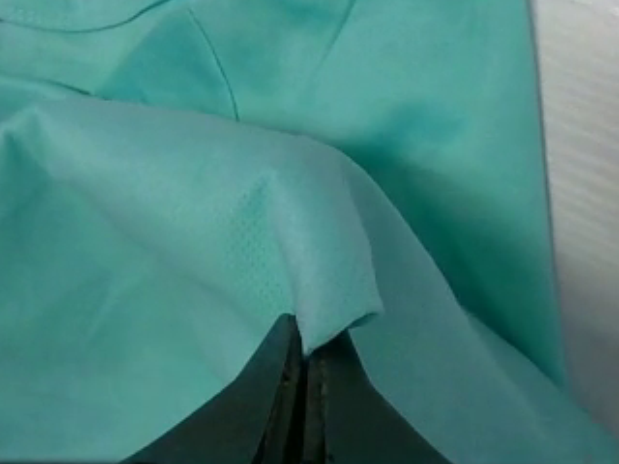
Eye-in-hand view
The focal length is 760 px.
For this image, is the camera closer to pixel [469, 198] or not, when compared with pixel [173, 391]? yes
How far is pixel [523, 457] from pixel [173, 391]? Just about 0.13 meters.
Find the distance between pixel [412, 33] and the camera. 0.22 meters.
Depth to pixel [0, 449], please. It's 0.30 meters away.
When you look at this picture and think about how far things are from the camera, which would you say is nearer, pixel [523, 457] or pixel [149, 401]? It looks like pixel [523, 457] is nearer.
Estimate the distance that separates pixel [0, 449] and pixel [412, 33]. ~0.22 meters
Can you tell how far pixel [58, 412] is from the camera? 0.29 meters or so.
